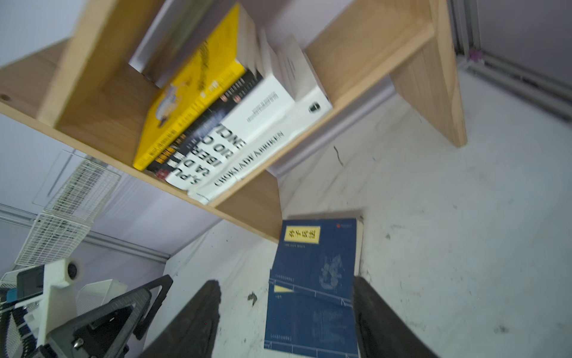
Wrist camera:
### A person stands across from the camera looking straight at it. To that person, is the yellow book at (217, 63) on the right or left side of the navy book at (316, 260)?
Right

### Is the navy book at (316, 260)'s center x pixel coordinate less than the yellow book at (217, 63)'s?
No

### If the camera focused exactly on the yellow book at (217, 63), would the yellow label at (298, 234) be blurred because it lies in front of the focus or behind the focus?
Behind the focus

### If the navy book at (316, 260) and the yellow book at (217, 63) swapped places, would the navy book at (316, 260) end up closer to the camera than it is now?
Yes

